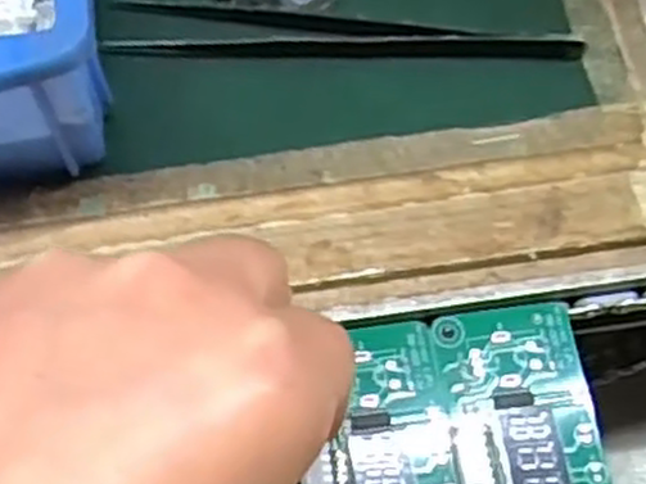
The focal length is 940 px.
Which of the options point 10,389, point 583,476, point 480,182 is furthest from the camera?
point 480,182

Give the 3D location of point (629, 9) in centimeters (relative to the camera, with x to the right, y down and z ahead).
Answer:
(8.9, -6.7, 28.3)

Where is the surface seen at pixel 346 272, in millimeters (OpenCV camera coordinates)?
(6, 8, 244)

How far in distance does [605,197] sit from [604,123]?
0.02 m

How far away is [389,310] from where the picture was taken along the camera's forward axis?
0.24 meters

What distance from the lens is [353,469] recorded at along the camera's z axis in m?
0.23

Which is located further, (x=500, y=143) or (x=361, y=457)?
(x=500, y=143)

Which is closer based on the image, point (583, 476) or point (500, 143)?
point (583, 476)

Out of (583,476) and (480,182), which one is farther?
(480,182)

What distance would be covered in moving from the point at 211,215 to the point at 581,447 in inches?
4.42

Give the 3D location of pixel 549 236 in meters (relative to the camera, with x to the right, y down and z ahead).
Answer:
(0.059, -0.001, 0.249)

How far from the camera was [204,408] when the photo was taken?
0.14 meters

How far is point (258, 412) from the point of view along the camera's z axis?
14.3 cm

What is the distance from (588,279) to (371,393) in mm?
65

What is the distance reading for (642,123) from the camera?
0.26m

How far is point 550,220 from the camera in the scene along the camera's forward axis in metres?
0.25

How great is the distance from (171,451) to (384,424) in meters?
0.11

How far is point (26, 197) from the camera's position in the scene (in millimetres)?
249

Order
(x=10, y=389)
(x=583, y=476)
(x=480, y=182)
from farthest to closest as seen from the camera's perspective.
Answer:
(x=480, y=182), (x=583, y=476), (x=10, y=389)

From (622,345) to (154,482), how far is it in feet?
0.76

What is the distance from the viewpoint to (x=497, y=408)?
23.7cm

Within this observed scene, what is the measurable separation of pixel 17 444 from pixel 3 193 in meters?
0.13

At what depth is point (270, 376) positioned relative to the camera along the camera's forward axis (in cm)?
14.6
